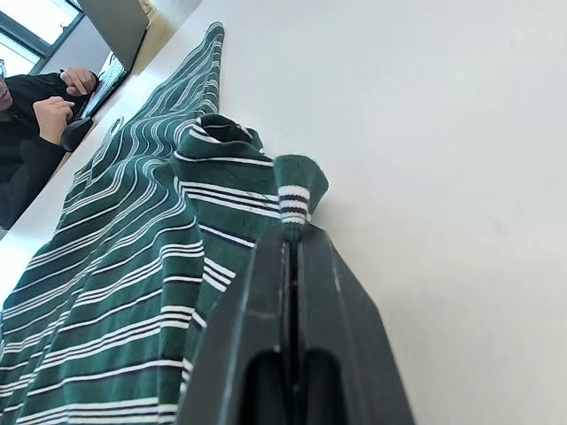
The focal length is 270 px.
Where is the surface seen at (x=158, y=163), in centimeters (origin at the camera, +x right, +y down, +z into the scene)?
(-11.5, -5.6, 23.9)

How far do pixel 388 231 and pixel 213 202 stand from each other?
0.083 meters

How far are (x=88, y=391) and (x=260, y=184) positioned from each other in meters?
0.152

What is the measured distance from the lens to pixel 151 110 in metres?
0.351

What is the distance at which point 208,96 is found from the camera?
10.05 inches

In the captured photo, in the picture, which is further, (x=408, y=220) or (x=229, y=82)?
(x=229, y=82)

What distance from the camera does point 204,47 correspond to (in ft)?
1.131

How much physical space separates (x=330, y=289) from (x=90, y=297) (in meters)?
0.206

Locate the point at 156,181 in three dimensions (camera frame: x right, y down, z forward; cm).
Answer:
(-11.2, -3.9, 22.9)

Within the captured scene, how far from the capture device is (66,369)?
16.8cm

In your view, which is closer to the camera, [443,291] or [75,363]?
[443,291]

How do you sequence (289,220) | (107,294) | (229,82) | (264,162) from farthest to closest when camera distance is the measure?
(229,82) > (107,294) > (264,162) > (289,220)

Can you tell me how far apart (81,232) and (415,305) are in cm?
33.2

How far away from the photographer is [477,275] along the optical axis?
0.083 meters

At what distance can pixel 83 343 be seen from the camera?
0.563ft

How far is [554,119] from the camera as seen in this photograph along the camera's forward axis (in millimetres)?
90

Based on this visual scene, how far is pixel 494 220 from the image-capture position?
86 millimetres

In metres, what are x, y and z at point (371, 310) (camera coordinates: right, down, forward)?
(0.019, 0.019, 0.060)

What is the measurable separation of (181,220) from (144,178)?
0.350 feet

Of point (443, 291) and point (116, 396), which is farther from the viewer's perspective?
point (116, 396)

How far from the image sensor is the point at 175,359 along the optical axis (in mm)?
128

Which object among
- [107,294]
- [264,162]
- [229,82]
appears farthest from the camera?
[229,82]

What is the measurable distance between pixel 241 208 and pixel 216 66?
9.25 inches
